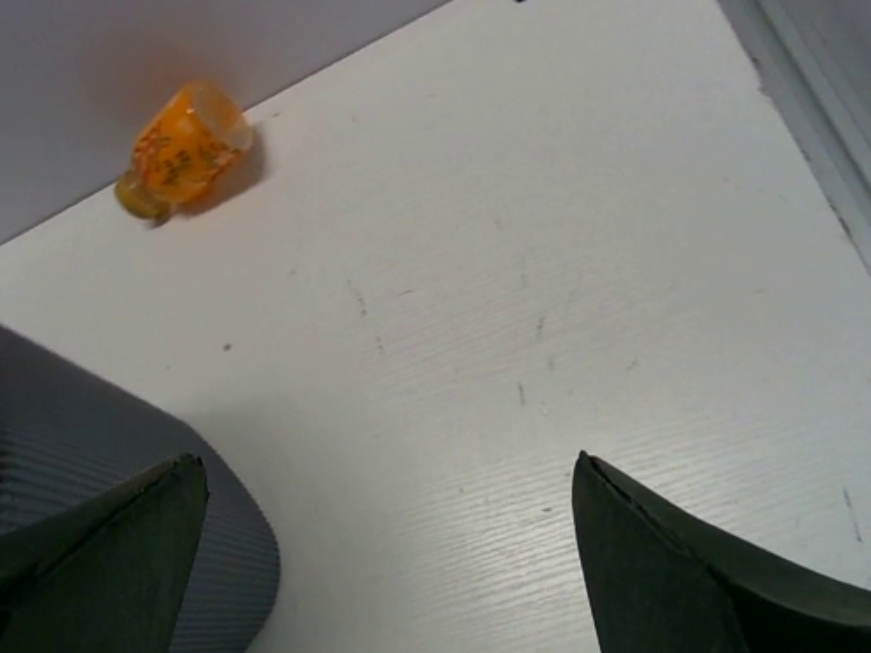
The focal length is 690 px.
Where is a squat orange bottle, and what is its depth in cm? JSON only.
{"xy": [200, 135], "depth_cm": 49.9}
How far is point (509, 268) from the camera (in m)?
0.428
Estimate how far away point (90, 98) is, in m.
0.541
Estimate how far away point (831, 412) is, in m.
0.329
